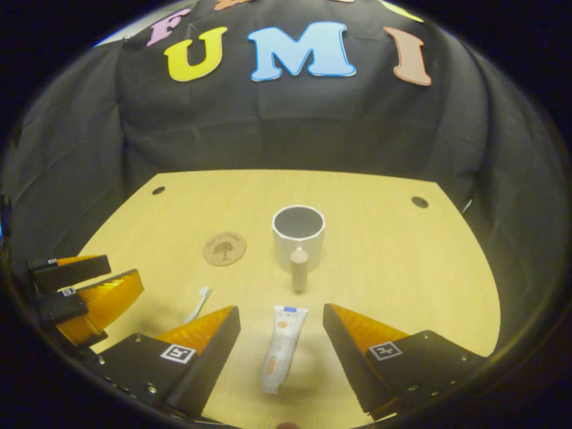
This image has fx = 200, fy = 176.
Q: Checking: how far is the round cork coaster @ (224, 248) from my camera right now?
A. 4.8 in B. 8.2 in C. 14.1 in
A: C.
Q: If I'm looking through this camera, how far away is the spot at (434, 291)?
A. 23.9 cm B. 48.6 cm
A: A.
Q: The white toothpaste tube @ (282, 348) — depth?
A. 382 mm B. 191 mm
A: B.
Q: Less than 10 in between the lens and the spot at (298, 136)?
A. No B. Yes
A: A.
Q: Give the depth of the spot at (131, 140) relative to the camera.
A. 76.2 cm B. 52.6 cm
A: A.
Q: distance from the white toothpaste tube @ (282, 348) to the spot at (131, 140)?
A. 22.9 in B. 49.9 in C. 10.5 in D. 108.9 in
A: B.
